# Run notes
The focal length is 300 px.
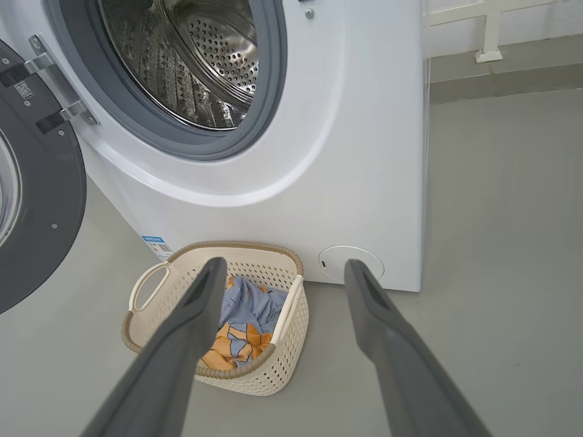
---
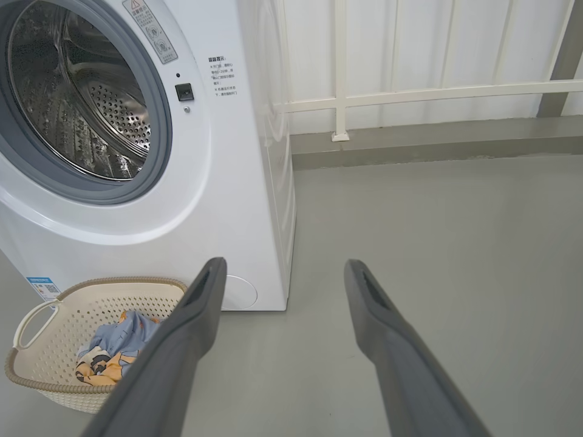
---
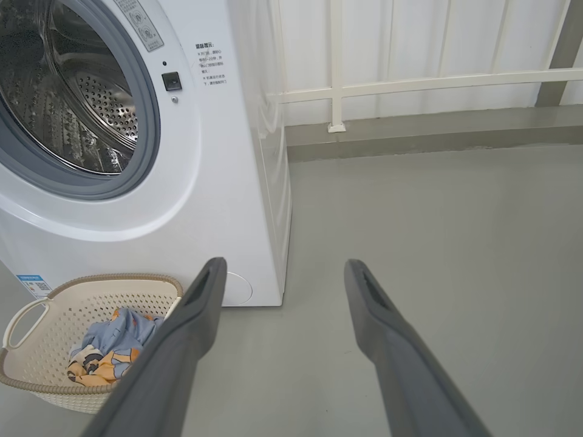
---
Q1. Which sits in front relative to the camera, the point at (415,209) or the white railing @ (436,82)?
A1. the point at (415,209)

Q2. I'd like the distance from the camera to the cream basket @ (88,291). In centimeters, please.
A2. about 56.2 centimetres

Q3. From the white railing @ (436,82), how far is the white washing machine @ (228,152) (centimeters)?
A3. about 95.4 centimetres

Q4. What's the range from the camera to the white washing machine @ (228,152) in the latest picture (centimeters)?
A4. about 39.7 centimetres

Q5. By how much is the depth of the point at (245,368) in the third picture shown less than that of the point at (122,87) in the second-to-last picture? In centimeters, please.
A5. 14.7 centimetres

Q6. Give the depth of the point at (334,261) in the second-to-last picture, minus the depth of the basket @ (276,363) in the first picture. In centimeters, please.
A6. 36.0 centimetres

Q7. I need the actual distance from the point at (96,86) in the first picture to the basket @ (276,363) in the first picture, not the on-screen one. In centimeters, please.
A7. about 45.3 centimetres

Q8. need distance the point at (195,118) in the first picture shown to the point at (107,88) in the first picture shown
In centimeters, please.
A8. about 13.3 centimetres

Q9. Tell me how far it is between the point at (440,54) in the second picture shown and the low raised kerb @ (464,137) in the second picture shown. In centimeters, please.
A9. about 29.5 centimetres

